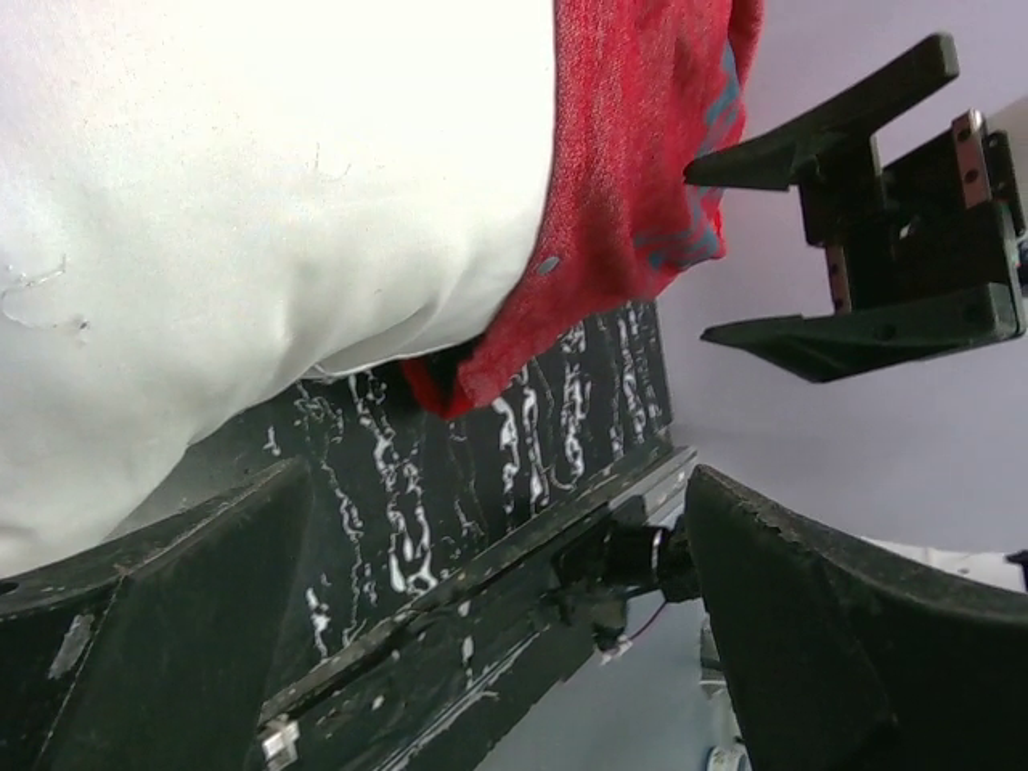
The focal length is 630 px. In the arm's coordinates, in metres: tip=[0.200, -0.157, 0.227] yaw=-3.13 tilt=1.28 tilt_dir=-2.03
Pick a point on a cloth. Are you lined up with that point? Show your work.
Cloth: at (648, 97)
Spot straight below the gripper: (88, 474)
Error right in the image ≈ 0.122 m
Error up in the image ≈ 0.166 m
Image right, in the arm's axes = (cos(yaw), sin(yaw)) = (cos(-3.13), sin(-3.13)) = (-1.000, -0.012)
Image up, in the arm's axes = (-sin(yaw), cos(yaw)) = (0.012, -1.000)
Move = error right × image right + error up × image up = 0.122 × (-1.000, -0.012) + 0.166 × (0.012, -1.000) = (-0.120, -0.167) m
Goal = tip + move = (0.200, -0.157) + (-0.120, -0.167) = (0.080, -0.324) m
Length of the move = √((-0.120)² + (-0.167)²) = 0.206 m
Lined up (within 0.02 m)? 0.206 ≥ 0.02, so no
